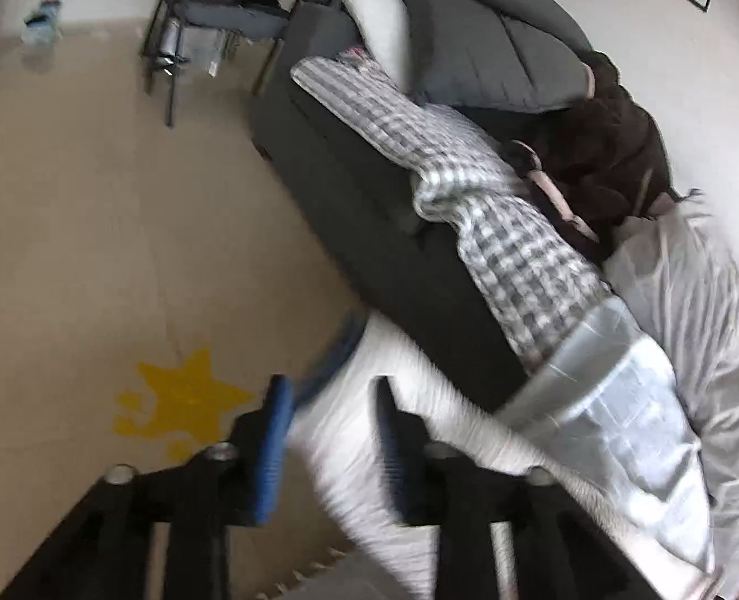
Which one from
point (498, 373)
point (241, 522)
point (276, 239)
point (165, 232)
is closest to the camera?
point (241, 522)

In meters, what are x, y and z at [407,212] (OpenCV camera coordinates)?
(0.059, -0.130, 0.502)

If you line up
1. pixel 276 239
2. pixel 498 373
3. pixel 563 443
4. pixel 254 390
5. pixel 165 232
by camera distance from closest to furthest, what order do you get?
1. pixel 563 443
2. pixel 498 373
3. pixel 254 390
4. pixel 165 232
5. pixel 276 239

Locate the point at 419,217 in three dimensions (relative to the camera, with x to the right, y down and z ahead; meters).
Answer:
(0.074, -0.119, 0.485)

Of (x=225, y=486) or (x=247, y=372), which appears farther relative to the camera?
(x=247, y=372)

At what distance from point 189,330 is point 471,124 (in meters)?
0.749

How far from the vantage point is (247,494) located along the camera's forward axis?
0.067 m

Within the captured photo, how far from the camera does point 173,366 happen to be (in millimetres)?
466

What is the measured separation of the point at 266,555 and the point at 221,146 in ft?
3.329

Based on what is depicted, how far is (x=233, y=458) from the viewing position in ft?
0.239

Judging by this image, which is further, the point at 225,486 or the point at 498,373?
the point at 498,373

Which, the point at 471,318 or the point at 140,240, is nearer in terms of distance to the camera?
the point at 471,318

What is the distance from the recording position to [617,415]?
0.313 meters

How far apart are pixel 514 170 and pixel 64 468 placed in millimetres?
908

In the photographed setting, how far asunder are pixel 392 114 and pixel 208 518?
0.608 meters

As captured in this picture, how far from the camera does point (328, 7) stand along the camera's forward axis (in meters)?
0.576

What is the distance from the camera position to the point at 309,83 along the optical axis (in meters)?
0.613

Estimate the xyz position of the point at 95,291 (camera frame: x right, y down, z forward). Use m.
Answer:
(-0.471, -0.016, 0.457)

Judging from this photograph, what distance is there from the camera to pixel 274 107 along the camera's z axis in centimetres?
75.5

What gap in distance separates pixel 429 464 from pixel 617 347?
0.386 meters

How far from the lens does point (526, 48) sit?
0.596 m

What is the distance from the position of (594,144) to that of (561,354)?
527mm

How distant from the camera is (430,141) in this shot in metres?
0.506
